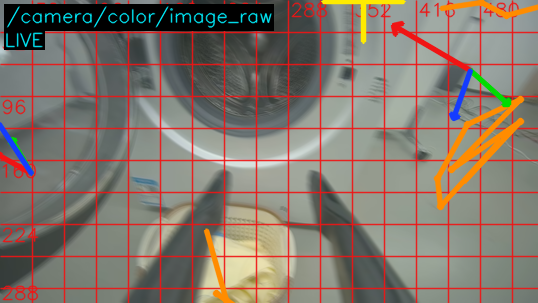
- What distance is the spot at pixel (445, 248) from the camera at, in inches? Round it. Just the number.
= 25
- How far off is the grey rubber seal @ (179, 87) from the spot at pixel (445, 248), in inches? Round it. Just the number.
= 35
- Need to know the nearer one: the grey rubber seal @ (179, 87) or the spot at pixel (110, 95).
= spot at pixel (110, 95)
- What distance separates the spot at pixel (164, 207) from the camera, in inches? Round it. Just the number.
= 24
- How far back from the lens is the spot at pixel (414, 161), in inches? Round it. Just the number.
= 41
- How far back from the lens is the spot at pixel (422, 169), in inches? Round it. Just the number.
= 39
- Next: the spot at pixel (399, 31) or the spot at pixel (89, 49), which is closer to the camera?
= spot at pixel (89, 49)
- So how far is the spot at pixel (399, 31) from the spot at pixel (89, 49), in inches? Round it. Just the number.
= 18
